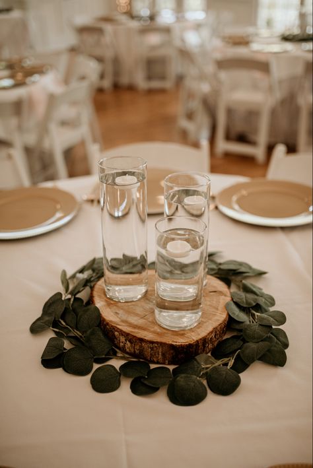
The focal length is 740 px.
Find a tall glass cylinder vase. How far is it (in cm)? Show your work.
Pixel: (123, 226)
Opposite edges: (122, 156), (126, 300)
Span in the image = √((126 − 122)² + (300 − 156)²) = 144 px
Physical span ≈ 28.2 cm
Distance from the camera = focal length × physical span ÷ span in the image = 740 × 28.2 ÷ 144 = 144.9 cm
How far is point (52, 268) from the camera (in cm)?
167.8
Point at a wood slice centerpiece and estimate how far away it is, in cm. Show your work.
Pixel: (156, 337)
Opposite edges: (102, 324), (226, 325)
Span in the image = √((226 − 102)² + (325 − 324)²) = 124 px
Physical span ≈ 23.6 cm
Distance from the camera = focal length × physical span ÷ span in the image = 740 × 23.6 ÷ 124 = 140.8 cm
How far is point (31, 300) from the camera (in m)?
1.575
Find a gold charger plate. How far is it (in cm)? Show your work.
Pixel: (156, 189)
Opposite edges: (153, 214), (158, 169)
Span in the image = √((158 − 153)² + (214 − 169)²) = 45 px
Physical span ≈ 12.2 cm
Distance from the camera = focal length × physical span ÷ span in the image = 740 × 12.2 ÷ 45 = 200.6 cm
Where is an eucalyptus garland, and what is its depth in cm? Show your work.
Pixel: (182, 376)
Opposite edges: (32, 333), (287, 338)
Span in the image = √((287 − 32)² + (338 − 333)²) = 255 px
Physical span ≈ 48.4 cm
Distance from the camera = focal length × physical span ÷ span in the image = 740 × 48.4 ÷ 255 = 140.5 cm
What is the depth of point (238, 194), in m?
1.961
